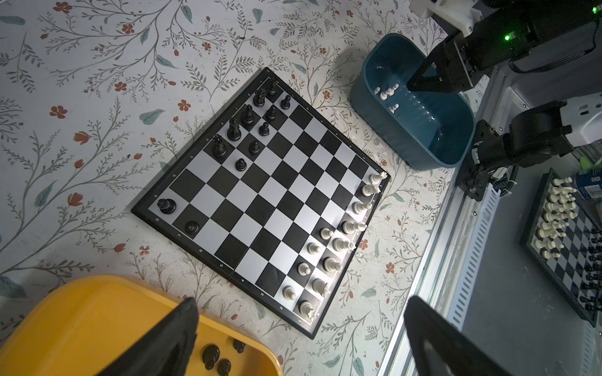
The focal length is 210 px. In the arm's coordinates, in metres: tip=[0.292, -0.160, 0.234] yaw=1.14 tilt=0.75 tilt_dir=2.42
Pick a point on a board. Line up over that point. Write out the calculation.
Board: at (262, 210)
Where the gripper would land: (258, 266)
Gap right in the image ~ 0.002 m
Gap up in the image ~ 0.072 m
Image right, in the arm's axes = (cos(yaw), sin(yaw)) = (cos(1.14), sin(1.14)) = (0.418, 0.909)
Image up, in the arm's axes = (-sin(yaw), cos(yaw)) = (-0.909, 0.418)
Move = gap right * image right + gap up * image up = 0.002 * (0.418, 0.909) + 0.072 * (-0.909, 0.418) = (-0.065, 0.032) m
New position = tip + move = (0.292, -0.160) + (-0.065, 0.032) = (0.227, -0.128) m
Distance to move = sqrt((-0.065)**2 + 0.032**2) = 0.072 m
Lined up before moving (within 0.02 m)? 0.072 >= 0.02, so no
